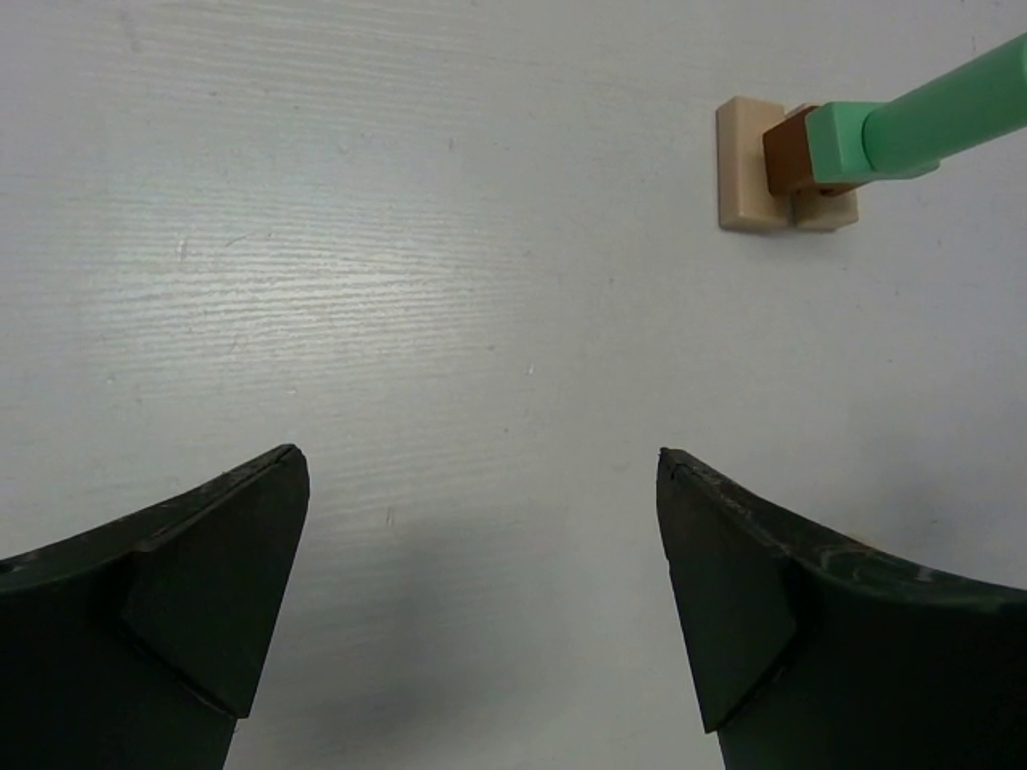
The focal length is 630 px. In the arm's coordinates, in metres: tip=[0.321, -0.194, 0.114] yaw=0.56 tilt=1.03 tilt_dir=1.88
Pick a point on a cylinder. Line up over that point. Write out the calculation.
Cylinder: pixel (974, 103)
Spot straight below the gripper: (388, 458)
Error right in the image ≈ 0.178 m
Error up in the image ≈ 0.122 m
Image right, in the arm's axes = (cos(yaw), sin(yaw)) = (cos(0.56), sin(0.56)) = (0.847, 0.531)
Image up, in the arm's axes = (-sin(yaw), cos(yaw)) = (-0.531, 0.847)
Move = error right × image right + error up × image up = 0.178 × (0.847, 0.531) + 0.122 × (-0.531, 0.847) = (0.086, 0.198) m
Goal = tip + move = (0.321, -0.194) + (0.086, 0.198) = (0.407, 0.004) m
Distance to move = √(0.086² + 0.198²) = 0.216 m
Lined up before the move (within 0.02 m)? 0.216 ≥ 0.02, so no
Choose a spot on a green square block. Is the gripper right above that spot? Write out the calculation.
Green square block: pixel (840, 159)
Spot straight below the gripper: (388, 458)
Error right in the image ≈ 0.169 m
Error up in the image ≈ 0.121 m
Image right, in the arm's axes = (cos(yaw), sin(yaw)) = (cos(0.56), sin(0.56)) = (0.847, 0.531)
Image up, in the arm's axes = (-sin(yaw), cos(yaw)) = (-0.531, 0.847)
Move = error right × image right + error up × image up = 0.169 × (0.847, 0.531) + 0.121 × (-0.531, 0.847) = (0.079, 0.192) m
Goal = tip + move = (0.321, -0.194) + (0.079, 0.192) = (0.400, -0.002) m
Distance to move = √(0.079² + 0.192²) = 0.208 m
Lined up (within 0.02 m)? 0.208 ≥ 0.02, so no
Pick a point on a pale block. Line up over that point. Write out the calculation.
Pale block: pixel (750, 209)
Spot straight below the gripper: (388, 458)
Error right in the image ≈ 0.164 m
Error up in the image ≈ 0.116 m
Image right, in the arm's axes = (cos(yaw), sin(yaw)) = (cos(0.56), sin(0.56)) = (0.847, 0.531)
Image up, in the arm's axes = (-sin(yaw), cos(yaw)) = (-0.531, 0.847)
Move = error right × image right + error up × image up = 0.164 × (0.847, 0.531) + 0.116 × (-0.531, 0.847) = (0.077, 0.185) m
Goal = tip + move = (0.321, -0.194) + (0.077, 0.185) = (0.398, -0.009) m
Distance to move = √(0.077² + 0.185²) = 0.200 m
Lined up before the move (within 0.02 m)? 0.200 ≥ 0.02, so no
